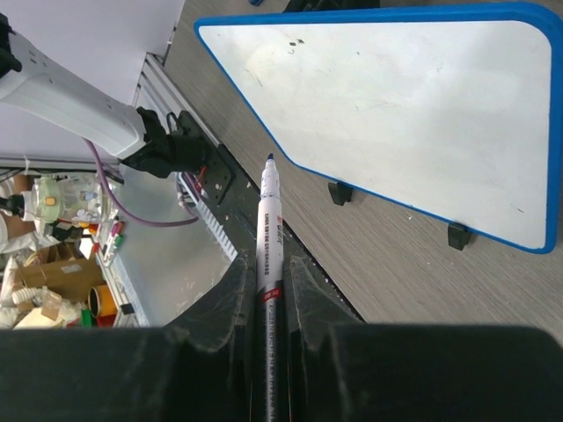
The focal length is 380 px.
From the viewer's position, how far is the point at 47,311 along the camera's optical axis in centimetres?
275.0

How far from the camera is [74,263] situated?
9.686 ft

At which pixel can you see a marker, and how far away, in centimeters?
(270, 220), 15.2 centimeters

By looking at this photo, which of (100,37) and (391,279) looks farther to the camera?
(100,37)

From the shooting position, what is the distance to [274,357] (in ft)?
0.352

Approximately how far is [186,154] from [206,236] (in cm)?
14.9

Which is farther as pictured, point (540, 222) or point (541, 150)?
point (540, 222)

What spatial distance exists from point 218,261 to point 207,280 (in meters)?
0.053

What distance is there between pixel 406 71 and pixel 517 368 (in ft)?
0.721

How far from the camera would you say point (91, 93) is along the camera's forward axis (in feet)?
1.504

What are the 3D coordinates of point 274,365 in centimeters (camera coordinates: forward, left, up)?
(10.5, 0.2, -4.3)

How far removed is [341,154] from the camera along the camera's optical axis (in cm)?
36.6

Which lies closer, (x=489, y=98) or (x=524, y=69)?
(x=524, y=69)

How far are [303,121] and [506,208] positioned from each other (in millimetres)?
183

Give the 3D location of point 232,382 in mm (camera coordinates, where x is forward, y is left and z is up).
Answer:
(63, 8, -29)

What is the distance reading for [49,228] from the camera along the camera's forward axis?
4.744 feet

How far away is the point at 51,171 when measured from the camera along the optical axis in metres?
0.873

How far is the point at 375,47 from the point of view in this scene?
0.726 ft
